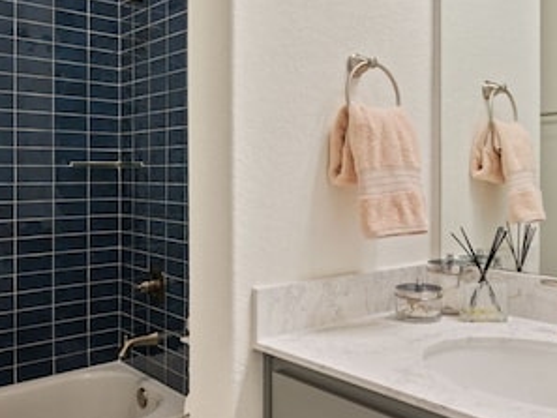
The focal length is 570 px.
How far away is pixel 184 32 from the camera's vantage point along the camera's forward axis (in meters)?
2.12

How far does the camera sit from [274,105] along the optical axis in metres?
1.09

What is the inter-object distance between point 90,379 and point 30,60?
133 cm

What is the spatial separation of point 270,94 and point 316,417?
586mm

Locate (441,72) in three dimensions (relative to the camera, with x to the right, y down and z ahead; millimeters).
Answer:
(406, -341, 1369)

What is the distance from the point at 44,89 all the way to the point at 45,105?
69mm

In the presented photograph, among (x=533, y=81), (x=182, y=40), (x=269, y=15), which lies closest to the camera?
(x=269, y=15)

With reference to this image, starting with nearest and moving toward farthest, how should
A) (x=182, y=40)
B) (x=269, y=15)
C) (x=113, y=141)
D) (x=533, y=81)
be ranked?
(x=269, y=15) < (x=533, y=81) < (x=182, y=40) < (x=113, y=141)

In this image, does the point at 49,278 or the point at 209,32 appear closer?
the point at 209,32

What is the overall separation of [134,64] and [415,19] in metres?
1.49

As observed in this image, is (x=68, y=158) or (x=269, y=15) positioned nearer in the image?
(x=269, y=15)

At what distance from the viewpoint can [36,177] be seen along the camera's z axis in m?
2.36

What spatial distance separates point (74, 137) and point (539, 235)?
6.26 ft

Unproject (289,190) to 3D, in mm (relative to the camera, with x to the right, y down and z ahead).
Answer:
(25, -40, 1130)

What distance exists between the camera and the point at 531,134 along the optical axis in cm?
127

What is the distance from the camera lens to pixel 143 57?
7.84 ft

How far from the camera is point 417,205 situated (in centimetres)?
119

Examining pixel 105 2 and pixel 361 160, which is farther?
pixel 105 2

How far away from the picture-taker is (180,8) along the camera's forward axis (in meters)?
2.14

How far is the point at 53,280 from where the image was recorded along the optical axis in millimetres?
2424

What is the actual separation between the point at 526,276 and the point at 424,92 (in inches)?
19.4

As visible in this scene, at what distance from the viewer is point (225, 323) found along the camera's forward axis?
108 centimetres

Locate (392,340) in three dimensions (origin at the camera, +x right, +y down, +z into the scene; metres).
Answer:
(0.22, 0.25, 1.10)
